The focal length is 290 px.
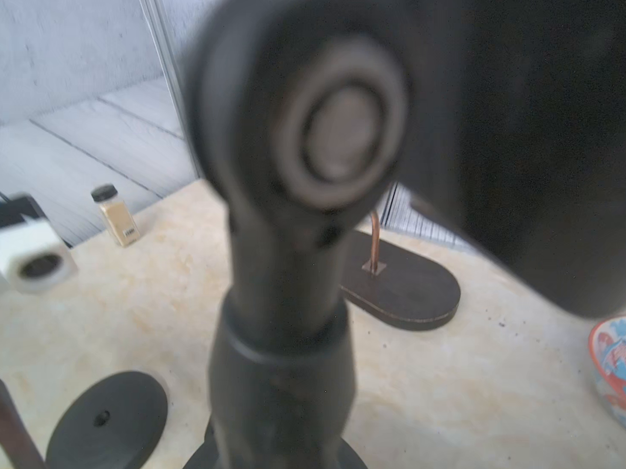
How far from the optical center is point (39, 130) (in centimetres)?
47.6

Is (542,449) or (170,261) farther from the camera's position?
(170,261)

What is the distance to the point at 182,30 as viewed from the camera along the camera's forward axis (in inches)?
23.92

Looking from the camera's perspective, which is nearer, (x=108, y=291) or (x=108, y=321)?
(x=108, y=321)

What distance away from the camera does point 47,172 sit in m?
0.496

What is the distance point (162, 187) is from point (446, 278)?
0.660m

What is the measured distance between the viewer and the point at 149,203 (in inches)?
26.78

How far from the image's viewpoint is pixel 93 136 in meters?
0.555

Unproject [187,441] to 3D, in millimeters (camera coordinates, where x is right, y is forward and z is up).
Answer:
(-121, 252, -186)

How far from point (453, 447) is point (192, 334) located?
29.8 cm

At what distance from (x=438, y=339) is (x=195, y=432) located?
273 mm

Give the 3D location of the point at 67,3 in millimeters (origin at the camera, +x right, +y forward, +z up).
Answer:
(-433, 482, 379)

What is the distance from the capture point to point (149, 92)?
635 mm

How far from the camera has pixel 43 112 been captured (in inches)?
18.87

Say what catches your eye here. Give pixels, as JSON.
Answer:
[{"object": "pole", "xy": [281, 360]}]

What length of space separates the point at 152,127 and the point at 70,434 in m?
0.606

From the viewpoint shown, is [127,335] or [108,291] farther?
[108,291]

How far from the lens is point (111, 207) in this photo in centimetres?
49.1
